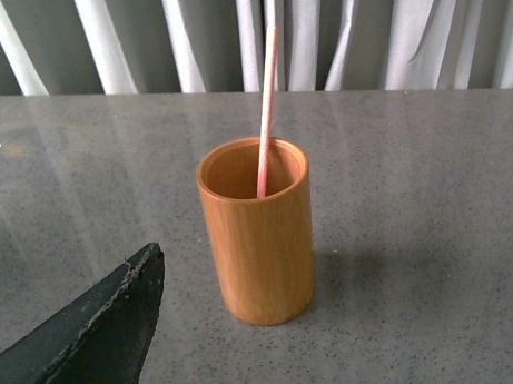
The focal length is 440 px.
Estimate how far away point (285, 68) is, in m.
0.702
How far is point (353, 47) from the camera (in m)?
0.683
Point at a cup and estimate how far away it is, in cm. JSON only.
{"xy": [259, 236], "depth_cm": 30.2}
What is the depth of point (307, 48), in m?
0.669
